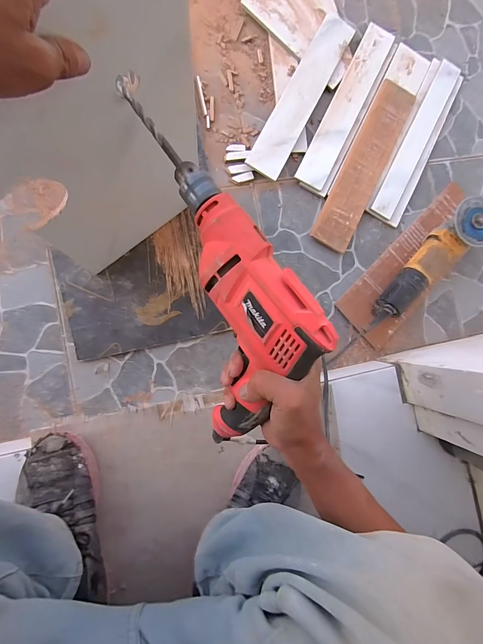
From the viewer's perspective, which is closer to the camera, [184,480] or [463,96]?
[184,480]

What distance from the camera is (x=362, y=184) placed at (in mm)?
661

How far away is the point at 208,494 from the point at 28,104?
1.781 ft

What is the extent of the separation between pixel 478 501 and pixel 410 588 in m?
0.592

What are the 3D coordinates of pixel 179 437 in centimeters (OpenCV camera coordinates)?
(-10.0, 18.7, 51.8)

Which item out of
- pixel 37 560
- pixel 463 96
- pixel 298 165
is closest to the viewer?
pixel 37 560

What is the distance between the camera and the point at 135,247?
59.7 cm

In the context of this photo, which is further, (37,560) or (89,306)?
(89,306)

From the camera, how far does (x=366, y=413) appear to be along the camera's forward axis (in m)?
0.580

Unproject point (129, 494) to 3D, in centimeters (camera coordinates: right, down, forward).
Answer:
(-17.5, 27.1, 50.3)

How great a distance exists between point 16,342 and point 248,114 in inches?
24.48

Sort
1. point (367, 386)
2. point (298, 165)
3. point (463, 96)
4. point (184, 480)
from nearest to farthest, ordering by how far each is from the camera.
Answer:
point (184, 480) → point (367, 386) → point (298, 165) → point (463, 96)

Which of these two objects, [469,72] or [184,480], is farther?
[469,72]

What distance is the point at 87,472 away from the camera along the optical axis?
1.552 feet

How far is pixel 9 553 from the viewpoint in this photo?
0.321 m

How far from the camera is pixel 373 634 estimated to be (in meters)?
0.151

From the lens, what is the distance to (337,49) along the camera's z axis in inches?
26.04

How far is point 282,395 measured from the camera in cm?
26.9

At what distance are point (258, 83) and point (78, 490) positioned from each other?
793 mm

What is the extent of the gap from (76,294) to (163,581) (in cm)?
50.0

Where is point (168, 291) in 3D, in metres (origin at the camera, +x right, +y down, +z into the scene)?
(-0.137, -0.058, 0.602)

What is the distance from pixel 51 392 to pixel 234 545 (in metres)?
0.404

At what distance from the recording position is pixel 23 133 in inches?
11.52
